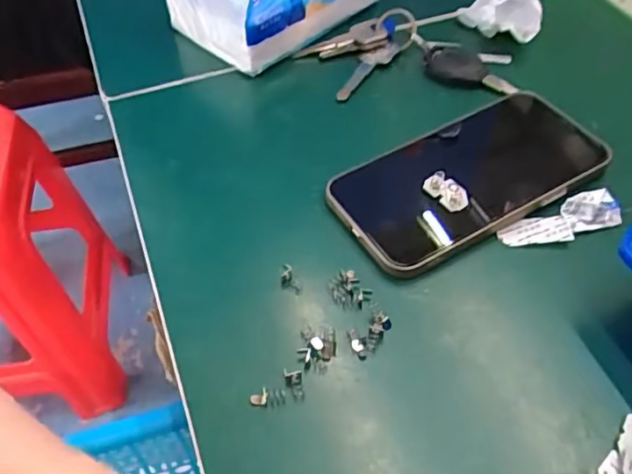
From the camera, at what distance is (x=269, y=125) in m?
0.39

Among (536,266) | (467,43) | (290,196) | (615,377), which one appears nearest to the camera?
(615,377)

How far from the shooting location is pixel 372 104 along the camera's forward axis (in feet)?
1.33

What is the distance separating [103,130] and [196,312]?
132.1 cm

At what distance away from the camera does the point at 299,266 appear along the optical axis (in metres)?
0.32

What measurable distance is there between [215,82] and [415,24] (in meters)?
0.16

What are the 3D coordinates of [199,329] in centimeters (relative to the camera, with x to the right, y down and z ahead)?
(-5.9, 4.7, 30.1)

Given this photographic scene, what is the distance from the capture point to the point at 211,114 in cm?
40.2

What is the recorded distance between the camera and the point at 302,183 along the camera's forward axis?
1.167 ft

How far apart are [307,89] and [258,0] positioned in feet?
0.22

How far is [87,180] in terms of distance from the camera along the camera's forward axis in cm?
125.0

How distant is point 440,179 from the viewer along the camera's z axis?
332 mm

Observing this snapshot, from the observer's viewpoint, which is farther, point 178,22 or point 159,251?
point 178,22

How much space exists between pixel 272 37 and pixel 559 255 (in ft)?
0.77

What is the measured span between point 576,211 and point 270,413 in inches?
7.73

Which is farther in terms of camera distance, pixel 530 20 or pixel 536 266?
pixel 530 20

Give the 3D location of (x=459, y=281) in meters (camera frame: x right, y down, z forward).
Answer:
(0.074, 0.023, 0.311)

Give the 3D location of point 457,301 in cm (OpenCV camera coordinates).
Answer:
(7.1, 3.3, 30.2)

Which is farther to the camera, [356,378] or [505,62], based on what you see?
[505,62]

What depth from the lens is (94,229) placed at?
1.06 metres

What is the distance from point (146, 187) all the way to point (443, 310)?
0.19 m

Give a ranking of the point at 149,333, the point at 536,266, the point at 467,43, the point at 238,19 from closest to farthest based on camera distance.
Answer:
the point at 536,266
the point at 238,19
the point at 467,43
the point at 149,333

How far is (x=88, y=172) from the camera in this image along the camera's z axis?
1.24 metres
